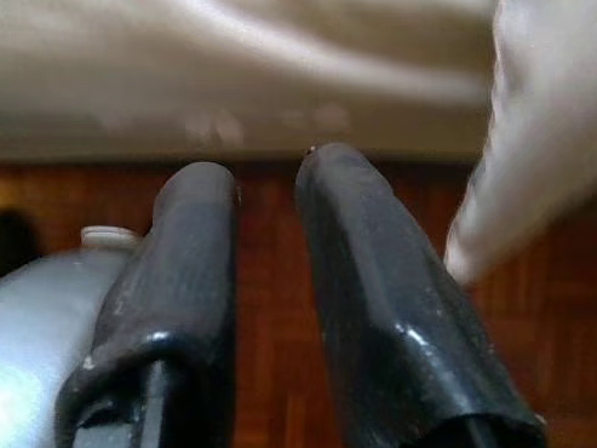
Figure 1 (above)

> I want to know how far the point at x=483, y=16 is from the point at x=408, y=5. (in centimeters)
3.0 centimetres
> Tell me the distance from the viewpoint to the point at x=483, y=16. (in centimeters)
20.0 centimetres
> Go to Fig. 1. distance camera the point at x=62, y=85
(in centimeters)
23.0 centimetres
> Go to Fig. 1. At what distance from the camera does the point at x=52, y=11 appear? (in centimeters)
19.9 centimetres
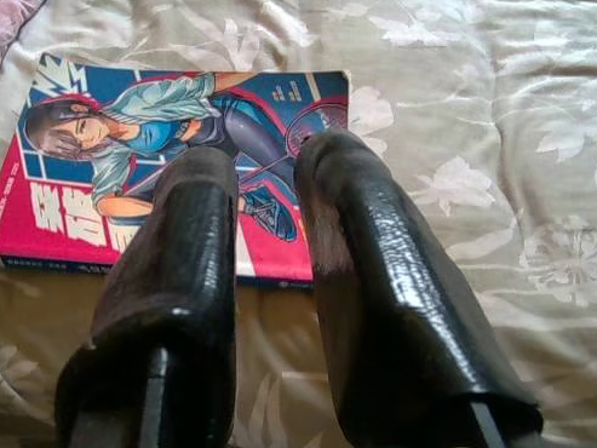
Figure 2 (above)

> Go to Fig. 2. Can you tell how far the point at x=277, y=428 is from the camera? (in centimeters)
27.1 centimetres
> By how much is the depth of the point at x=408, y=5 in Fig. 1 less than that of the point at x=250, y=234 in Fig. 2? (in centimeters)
7.0 centimetres
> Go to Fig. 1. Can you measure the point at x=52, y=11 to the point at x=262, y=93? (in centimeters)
9.9 centimetres
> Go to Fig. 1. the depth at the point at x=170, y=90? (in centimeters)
23.7 centimetres
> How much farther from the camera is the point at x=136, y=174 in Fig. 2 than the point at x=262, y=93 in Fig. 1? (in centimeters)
4.5 centimetres
